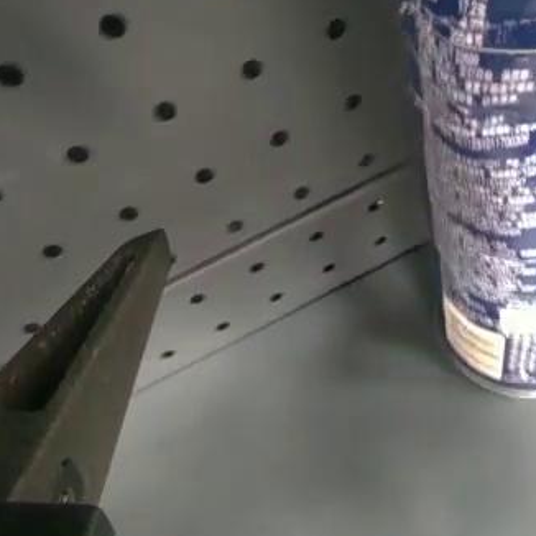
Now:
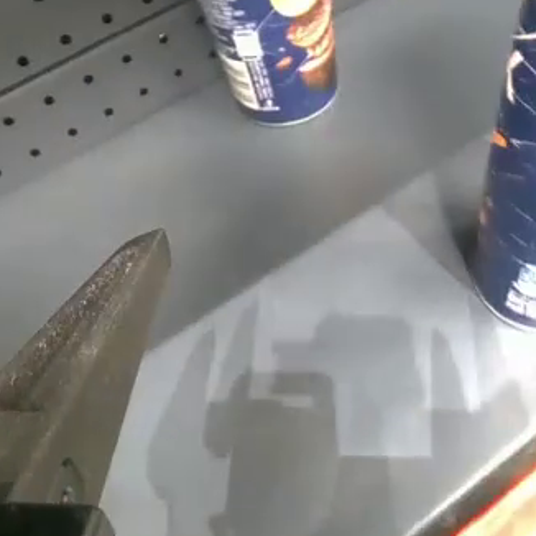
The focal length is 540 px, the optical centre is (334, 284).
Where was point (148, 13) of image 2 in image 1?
[360, 180]
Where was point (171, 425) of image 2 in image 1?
out of view
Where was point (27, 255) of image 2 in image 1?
[144, 534]
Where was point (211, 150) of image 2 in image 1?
[426, 384]
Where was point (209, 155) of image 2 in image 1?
[424, 393]
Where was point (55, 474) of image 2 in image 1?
on the gripper
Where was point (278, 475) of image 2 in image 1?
out of view
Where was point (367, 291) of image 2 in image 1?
out of view
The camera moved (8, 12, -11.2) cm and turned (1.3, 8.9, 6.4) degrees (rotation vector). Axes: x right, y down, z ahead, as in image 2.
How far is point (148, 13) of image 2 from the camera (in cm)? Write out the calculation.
Match in image 1: (360, 180)
Lens distortion: small
Without the rotation = (360, 180) rotated by (-1.3, -8.9, -6.4) degrees = (265, 194)
Shift in y = 194 - 13 = 181 px
Pixels from centre = 194 - 284 = -90 px
Depth = (focal length * move down - pixels from centre * move ahead) / shift = (540 * 12 - (-90) * (-11.2)) / 181 = (6480 - 1008) / 181 = 5472 / 181 = 30.2 cm
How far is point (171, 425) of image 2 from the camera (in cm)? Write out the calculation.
Match in image 1: out of view, so can't triangulate
Estimated depth ~ 22.8 cm
